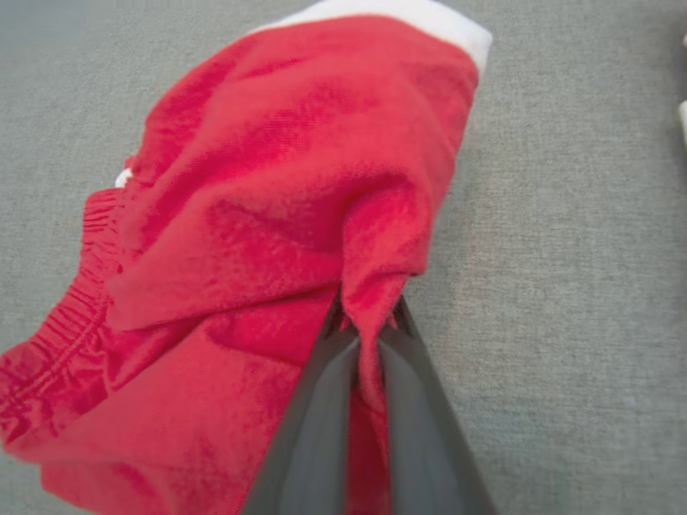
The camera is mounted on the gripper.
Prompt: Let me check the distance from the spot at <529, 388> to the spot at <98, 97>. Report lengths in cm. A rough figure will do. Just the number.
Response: 29

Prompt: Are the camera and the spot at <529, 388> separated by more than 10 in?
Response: No

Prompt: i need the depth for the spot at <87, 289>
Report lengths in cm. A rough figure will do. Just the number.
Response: 16

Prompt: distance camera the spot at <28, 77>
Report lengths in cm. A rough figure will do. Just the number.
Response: 26

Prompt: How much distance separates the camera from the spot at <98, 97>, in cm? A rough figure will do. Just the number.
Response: 23

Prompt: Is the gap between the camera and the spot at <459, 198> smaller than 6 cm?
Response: No

